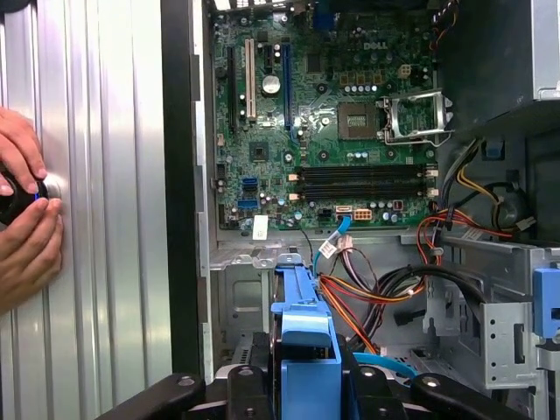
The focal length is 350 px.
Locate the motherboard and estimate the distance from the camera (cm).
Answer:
[332, 130], 38.8 cm

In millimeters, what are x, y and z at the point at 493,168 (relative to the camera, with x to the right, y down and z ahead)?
(246, -53, 394)

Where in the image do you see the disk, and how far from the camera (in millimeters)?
(306, 324), 125 millimeters

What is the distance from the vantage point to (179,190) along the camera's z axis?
0.762ft

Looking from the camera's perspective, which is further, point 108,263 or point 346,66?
point 108,263

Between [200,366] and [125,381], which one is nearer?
[200,366]

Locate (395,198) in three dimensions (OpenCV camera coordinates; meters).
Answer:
(0.128, -0.018, 0.383)

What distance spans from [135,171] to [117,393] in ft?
0.88

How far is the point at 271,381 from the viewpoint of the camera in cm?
11.9

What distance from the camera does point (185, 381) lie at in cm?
10.4

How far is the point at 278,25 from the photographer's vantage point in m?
0.39

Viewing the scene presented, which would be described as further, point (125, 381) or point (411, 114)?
point (125, 381)

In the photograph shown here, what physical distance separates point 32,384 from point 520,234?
23.36 inches

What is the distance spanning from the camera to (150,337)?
1.351ft

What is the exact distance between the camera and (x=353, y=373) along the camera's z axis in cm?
11.2

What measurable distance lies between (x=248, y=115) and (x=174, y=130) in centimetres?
15.7

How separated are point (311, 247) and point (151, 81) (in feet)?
0.89

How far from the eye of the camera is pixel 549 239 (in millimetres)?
361

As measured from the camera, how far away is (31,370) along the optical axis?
1.349ft
